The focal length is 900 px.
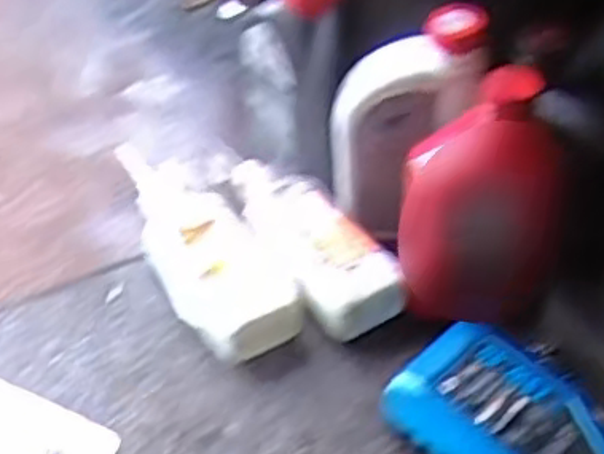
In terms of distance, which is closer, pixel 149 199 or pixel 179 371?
pixel 179 371

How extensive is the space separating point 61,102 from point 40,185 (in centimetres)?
13.3

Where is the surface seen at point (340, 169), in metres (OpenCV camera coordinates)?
(0.035, -0.052, 0.827)

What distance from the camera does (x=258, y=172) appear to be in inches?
35.51

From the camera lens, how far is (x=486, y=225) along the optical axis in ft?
2.403

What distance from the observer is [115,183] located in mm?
904

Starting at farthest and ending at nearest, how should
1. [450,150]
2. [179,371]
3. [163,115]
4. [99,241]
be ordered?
[163,115], [99,241], [179,371], [450,150]

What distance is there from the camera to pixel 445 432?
2.219ft

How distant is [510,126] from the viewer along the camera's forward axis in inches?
26.07

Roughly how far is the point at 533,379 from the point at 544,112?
0.209m

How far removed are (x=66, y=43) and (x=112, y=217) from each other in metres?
0.330

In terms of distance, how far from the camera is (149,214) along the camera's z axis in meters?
0.871

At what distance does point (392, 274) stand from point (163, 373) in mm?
216

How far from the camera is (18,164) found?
0.944m

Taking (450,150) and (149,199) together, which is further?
(149,199)

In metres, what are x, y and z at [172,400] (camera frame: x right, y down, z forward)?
(-0.109, 0.147, 0.752)

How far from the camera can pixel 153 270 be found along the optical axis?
84.2cm

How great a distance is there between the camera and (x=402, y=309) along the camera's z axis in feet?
2.563

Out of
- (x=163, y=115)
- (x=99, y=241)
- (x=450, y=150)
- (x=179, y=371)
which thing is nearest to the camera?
(x=450, y=150)

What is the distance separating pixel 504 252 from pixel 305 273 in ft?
0.557

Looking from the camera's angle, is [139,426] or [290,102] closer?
[139,426]

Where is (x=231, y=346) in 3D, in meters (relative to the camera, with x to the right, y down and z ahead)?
(-0.059, 0.101, 0.757)

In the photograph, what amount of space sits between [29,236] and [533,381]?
0.495 m
